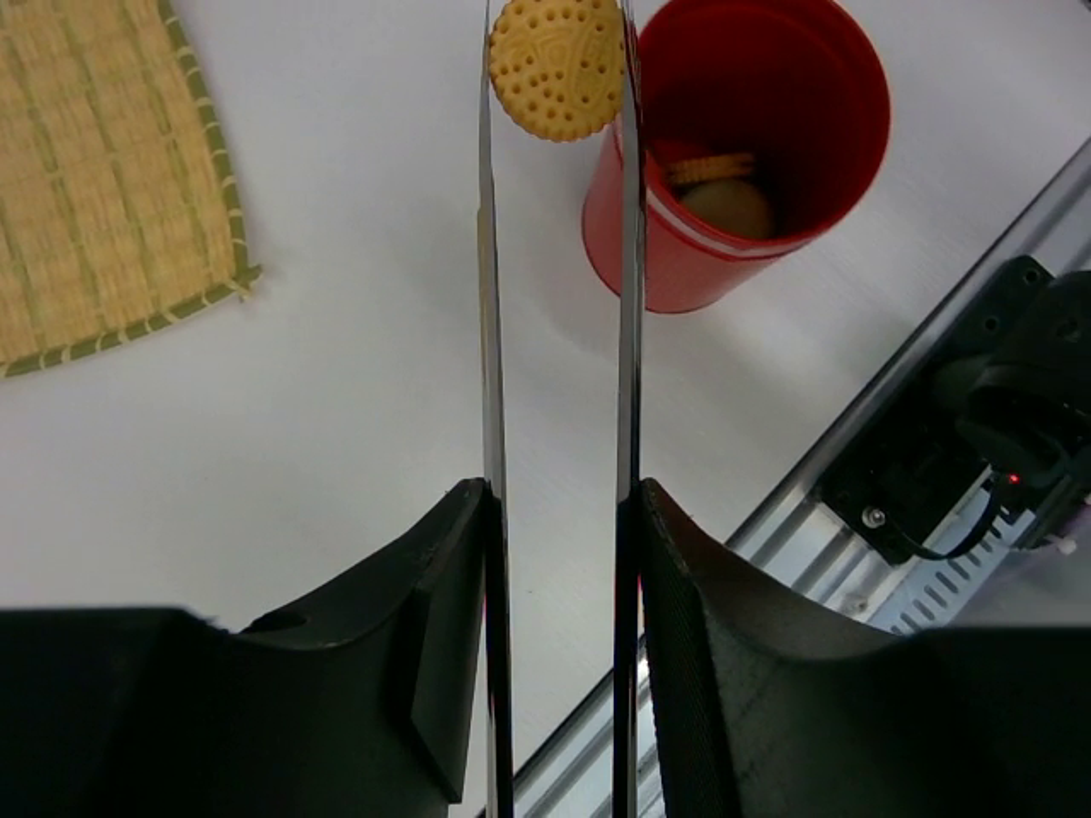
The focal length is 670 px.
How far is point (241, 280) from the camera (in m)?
0.359
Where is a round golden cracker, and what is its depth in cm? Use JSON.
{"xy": [554, 50], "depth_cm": 20.6}
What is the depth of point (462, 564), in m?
0.109
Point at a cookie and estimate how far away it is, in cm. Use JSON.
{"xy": [733, 205], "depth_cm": 35.7}
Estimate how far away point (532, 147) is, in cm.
39.7
